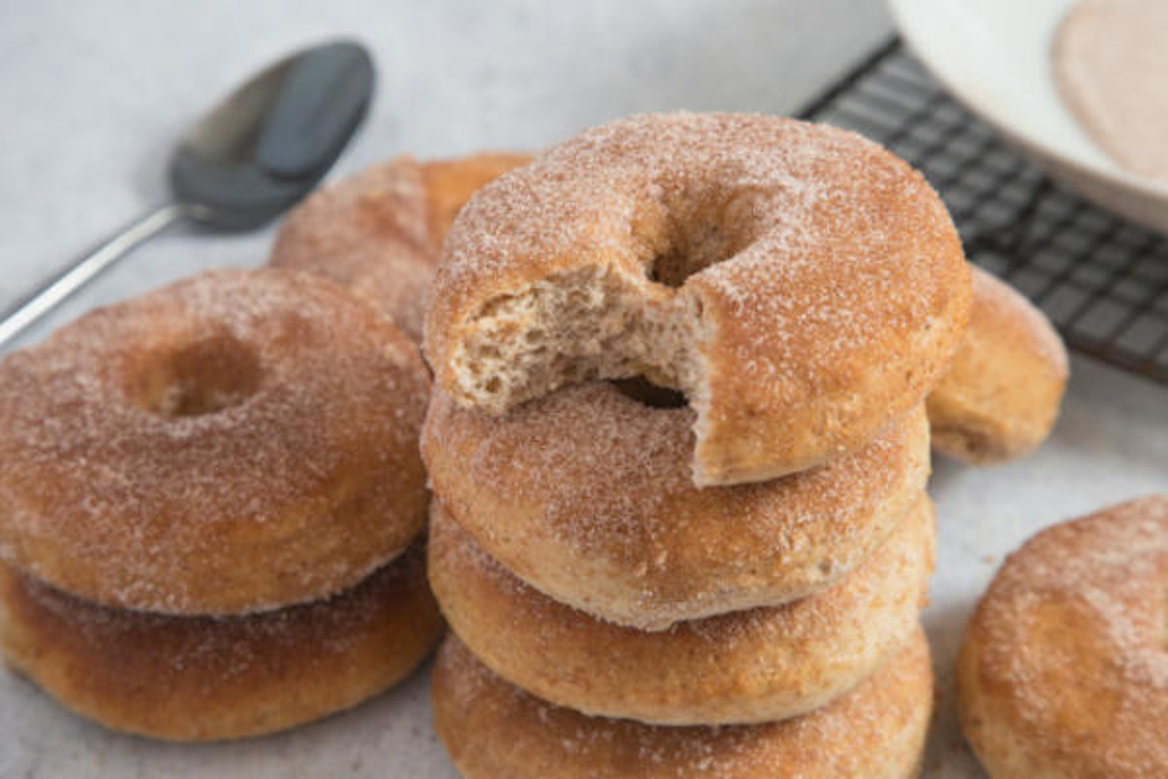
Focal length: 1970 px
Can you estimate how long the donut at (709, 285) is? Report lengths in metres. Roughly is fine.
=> 0.08 m
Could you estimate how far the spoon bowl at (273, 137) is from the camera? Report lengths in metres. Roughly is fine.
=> 0.48 m
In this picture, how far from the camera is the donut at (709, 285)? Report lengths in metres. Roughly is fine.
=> 0.28 m
